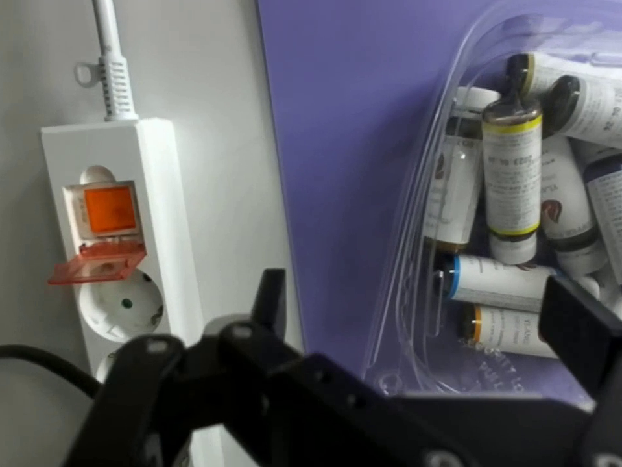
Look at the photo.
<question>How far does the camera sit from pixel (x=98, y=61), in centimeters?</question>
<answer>24.4 centimeters.</answer>
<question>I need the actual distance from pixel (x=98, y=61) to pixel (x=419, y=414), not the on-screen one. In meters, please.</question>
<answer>0.235 meters.</answer>
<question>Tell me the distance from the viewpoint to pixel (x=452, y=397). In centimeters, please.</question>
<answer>9.6 centimeters.</answer>
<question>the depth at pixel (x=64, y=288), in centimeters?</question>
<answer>27.3 centimeters.</answer>
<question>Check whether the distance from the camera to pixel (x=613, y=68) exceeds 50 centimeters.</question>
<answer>No.</answer>
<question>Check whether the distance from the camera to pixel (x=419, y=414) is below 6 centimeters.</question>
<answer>No.</answer>
